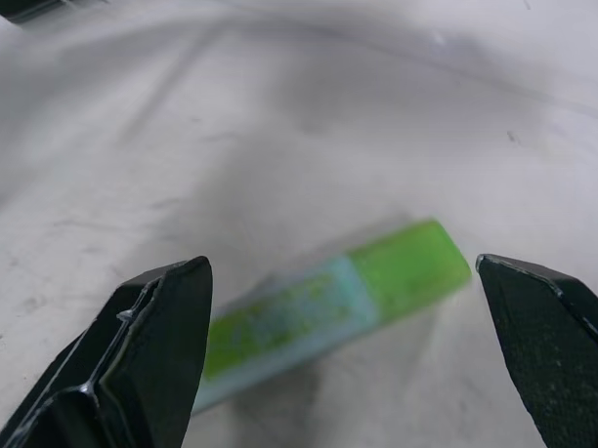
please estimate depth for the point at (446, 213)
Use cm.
14.2
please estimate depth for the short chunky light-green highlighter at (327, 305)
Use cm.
11.9
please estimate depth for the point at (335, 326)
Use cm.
11.7
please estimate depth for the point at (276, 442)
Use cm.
10.6
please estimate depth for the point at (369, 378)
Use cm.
11.4
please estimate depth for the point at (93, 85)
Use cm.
19.3
